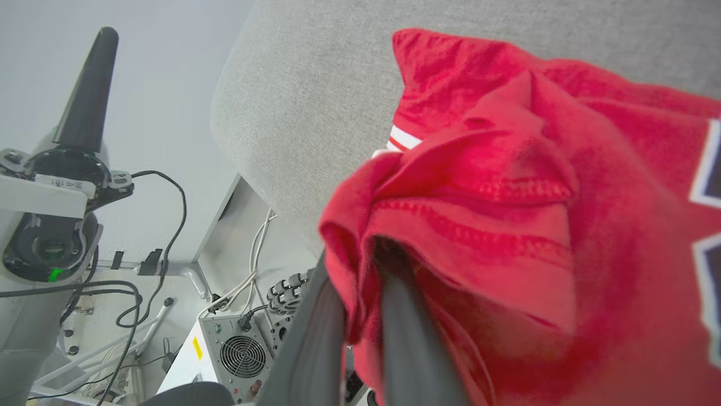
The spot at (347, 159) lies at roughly 225 millimetres from the camera.
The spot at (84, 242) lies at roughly 202 millimetres from the camera.
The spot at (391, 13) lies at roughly 219 millimetres from the camera.
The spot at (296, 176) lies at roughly 269 millimetres from the camera.
